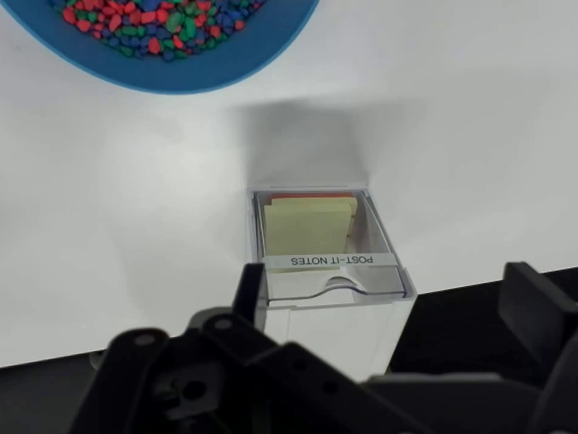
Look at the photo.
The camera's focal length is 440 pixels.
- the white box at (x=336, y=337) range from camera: 0.33 m
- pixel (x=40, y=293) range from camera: 0.45 m
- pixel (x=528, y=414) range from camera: 0.08 m
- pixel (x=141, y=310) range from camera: 0.49 m
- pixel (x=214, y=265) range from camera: 0.46 m
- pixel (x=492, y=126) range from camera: 0.39 m
